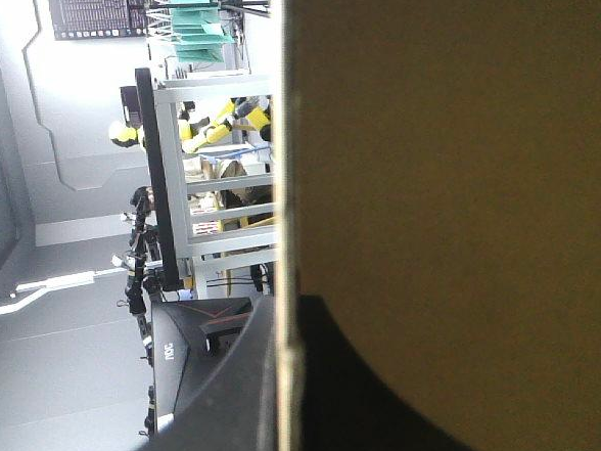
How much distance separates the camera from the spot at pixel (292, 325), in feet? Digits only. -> 0.3
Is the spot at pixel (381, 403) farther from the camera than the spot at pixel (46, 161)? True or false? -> False
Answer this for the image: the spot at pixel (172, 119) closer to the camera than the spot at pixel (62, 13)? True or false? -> True
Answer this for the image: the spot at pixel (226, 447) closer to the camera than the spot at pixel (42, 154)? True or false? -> True
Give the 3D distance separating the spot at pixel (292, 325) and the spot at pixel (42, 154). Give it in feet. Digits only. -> 18.0
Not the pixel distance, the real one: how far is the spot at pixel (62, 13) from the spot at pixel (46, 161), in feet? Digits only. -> 4.7
